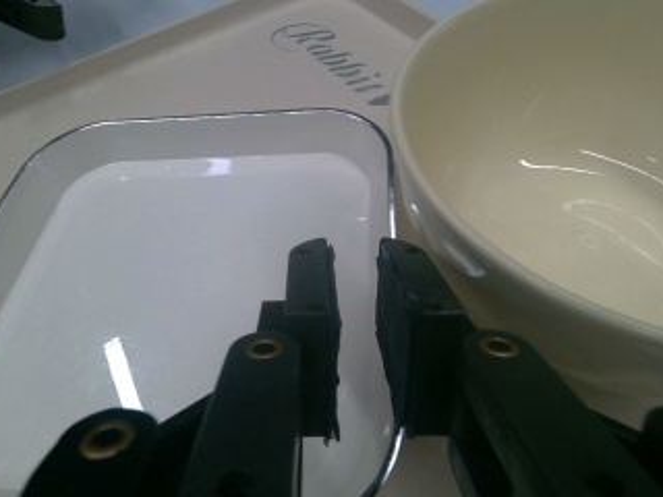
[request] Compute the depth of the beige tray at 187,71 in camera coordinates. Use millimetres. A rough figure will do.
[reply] 248
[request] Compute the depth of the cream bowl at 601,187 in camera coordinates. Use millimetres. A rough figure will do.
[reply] 169
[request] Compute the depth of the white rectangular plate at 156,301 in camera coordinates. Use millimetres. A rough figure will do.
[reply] 159
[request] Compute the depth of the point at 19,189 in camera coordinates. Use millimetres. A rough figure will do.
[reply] 189
